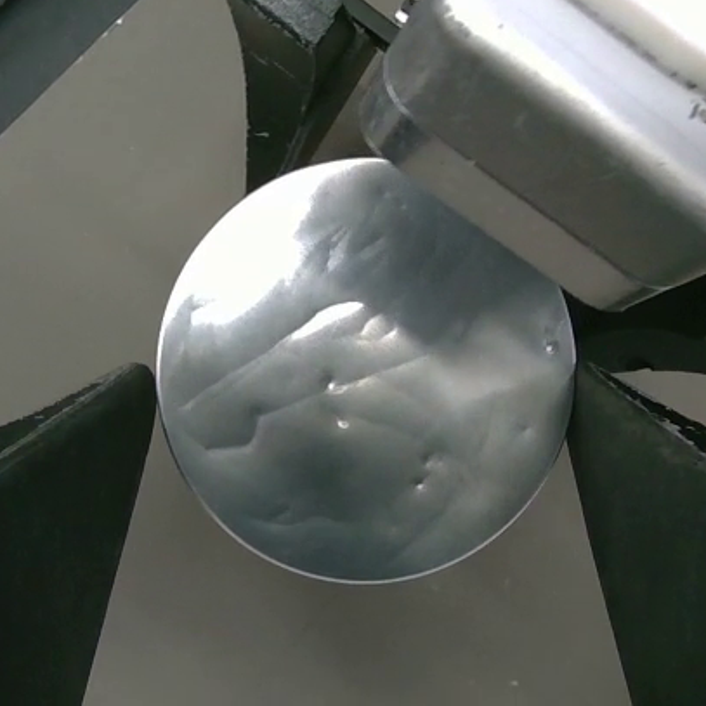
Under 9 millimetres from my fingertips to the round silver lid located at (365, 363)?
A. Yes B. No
B.
